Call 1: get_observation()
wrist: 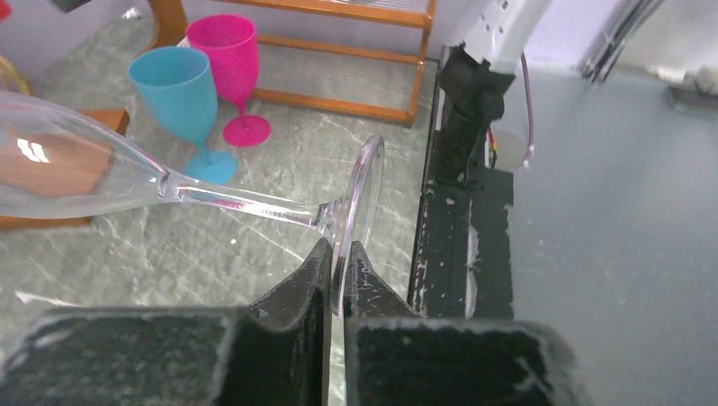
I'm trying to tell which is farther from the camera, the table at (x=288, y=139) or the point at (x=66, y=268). The table at (x=288, y=139).
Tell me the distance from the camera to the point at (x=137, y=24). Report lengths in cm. 77.0 cm.
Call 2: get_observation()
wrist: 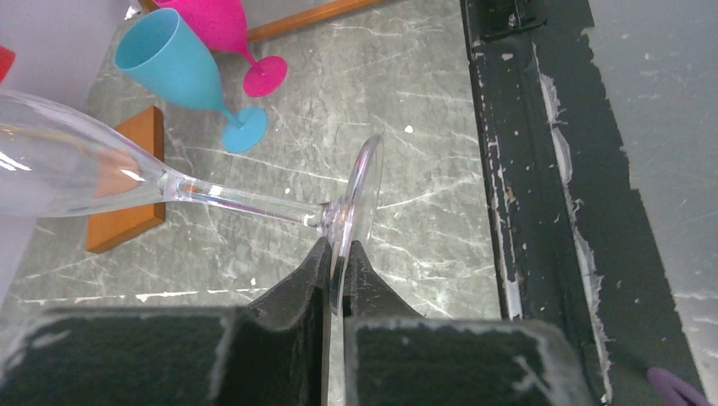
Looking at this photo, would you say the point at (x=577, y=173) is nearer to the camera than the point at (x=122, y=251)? Yes.
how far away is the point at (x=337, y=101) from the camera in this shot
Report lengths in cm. 46.8 cm.
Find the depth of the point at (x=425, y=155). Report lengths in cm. 39.3 cm.
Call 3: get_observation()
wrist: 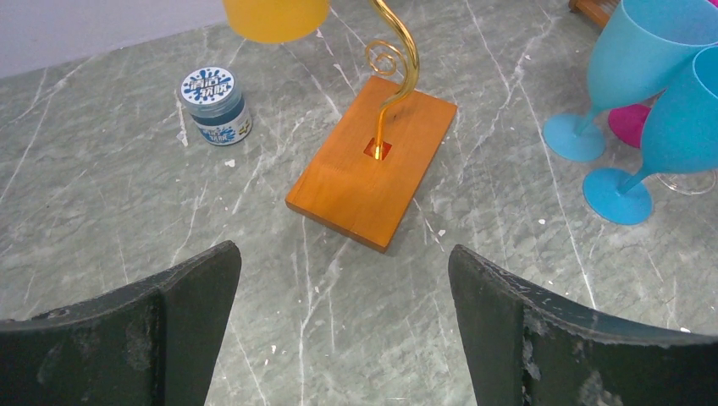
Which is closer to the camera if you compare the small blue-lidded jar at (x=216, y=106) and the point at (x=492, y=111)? The small blue-lidded jar at (x=216, y=106).
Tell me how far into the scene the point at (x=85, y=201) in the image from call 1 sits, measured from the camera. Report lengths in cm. 14.3 cm.
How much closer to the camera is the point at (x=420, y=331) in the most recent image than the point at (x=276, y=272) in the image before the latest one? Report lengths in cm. 5.6 cm.
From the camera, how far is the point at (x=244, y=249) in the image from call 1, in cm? 45.1 cm.
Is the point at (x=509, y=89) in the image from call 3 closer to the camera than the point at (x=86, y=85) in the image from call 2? Yes.
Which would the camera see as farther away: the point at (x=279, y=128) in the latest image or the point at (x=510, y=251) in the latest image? The point at (x=279, y=128) in the latest image.
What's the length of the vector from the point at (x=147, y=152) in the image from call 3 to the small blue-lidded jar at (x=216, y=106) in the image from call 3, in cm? 12.3 cm.
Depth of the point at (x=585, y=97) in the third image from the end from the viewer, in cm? 67.8 cm.
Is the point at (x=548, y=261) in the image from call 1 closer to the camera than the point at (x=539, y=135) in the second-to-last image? No.
